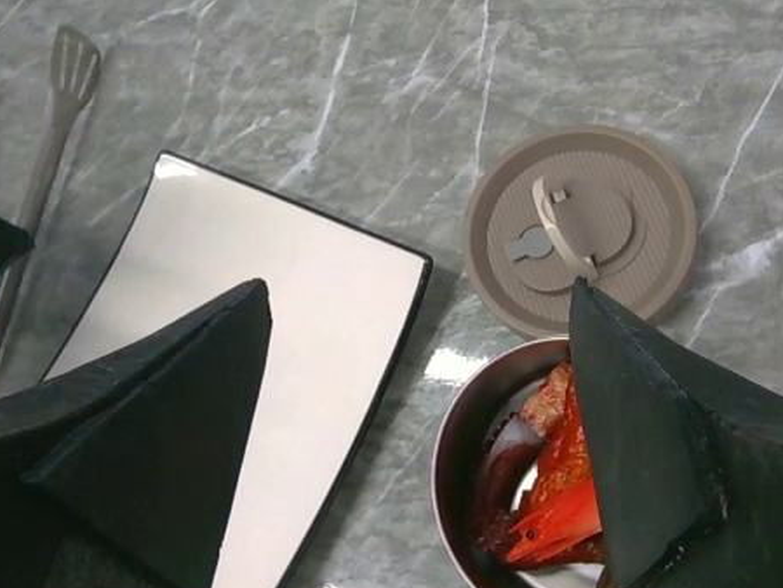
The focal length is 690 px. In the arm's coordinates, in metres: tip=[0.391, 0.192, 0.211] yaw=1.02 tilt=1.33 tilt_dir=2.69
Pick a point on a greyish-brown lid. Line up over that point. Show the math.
Greyish-brown lid: pixel (583, 200)
Spot straight below the gripper: (585, 423)
Error right in the image ~ 0.011 m
Error up in the image ~ 0.104 m
Image right, in the arm's axes = (cos(yaw), sin(yaw)) = (cos(1.02), sin(1.02)) = (0.523, 0.852)
Image up, in the arm's axes = (-sin(yaw), cos(yaw)) = (-0.852, 0.523)
Move = error right * image right + error up * image up = 0.011 * (0.523, 0.852) + 0.104 * (-0.852, 0.523) = (-0.083, 0.064) m
Target = tip + move = (0.391, 0.192) + (-0.083, 0.064) = (0.308, 0.256) m
Distance to move = sqrt((-0.083)**2 + 0.064**2) = 0.105 m
Already lined up (within 0.02 m)? 0.105 >= 0.02, so no
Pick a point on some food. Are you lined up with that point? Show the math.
Food: pixel (552, 529)
Spot straight below the gripper: (585, 423)
Error right in the image ~ -0.004 m
Error up in the image ~ -0.046 m
Image right, in the arm's axes = (cos(yaw), sin(yaw)) = (cos(1.02), sin(1.02)) = (0.523, 0.852)
Image up, in the arm's axes = (-sin(yaw), cos(yaw)) = (-0.852, 0.523)
Move = error right * image right + error up * image up = -0.004 * (0.523, 0.852) + (-0.046) * (-0.852, 0.523) = (0.037, -0.027) m
Target = tip + move = (0.391, 0.192) + (0.037, -0.027) = (0.428, 0.165) m
Distance to move = sqrt(0.037**2 + (-0.027)**2) = 0.046 m
Lined up (within 0.02 m)? 0.046 >= 0.02, so no
